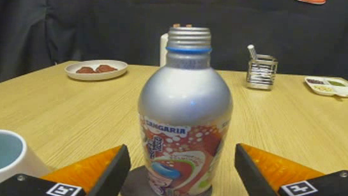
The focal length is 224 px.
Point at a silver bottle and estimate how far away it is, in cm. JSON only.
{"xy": [184, 119], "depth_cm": 11.3}
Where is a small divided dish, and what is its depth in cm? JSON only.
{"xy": [330, 86], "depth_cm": 50.3}
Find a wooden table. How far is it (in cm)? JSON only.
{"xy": [68, 113], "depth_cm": 33.5}
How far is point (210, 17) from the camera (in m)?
0.786
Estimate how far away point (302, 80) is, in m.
0.633
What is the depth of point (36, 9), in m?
0.886
